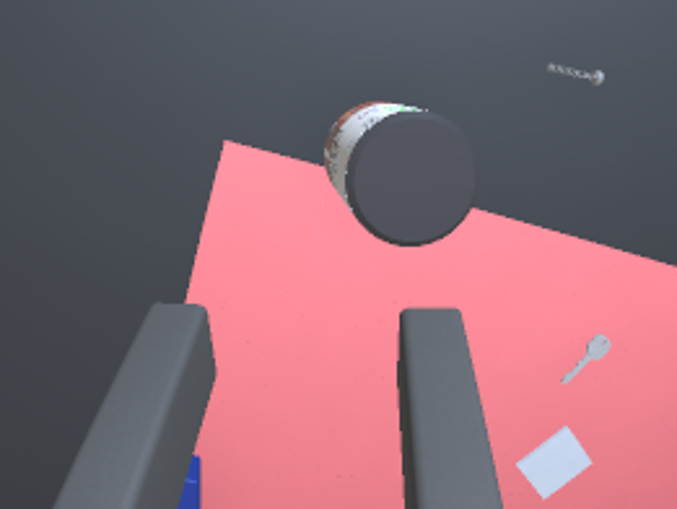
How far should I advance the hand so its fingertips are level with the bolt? Around 358 mm
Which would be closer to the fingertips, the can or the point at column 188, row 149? The can
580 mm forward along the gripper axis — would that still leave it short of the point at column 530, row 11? No
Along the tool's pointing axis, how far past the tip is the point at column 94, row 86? Around 306 mm
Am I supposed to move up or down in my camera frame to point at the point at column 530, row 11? Up
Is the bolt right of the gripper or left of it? Right
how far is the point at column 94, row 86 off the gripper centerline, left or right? Left: 172 mm
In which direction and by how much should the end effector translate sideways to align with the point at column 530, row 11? Right: 130 mm
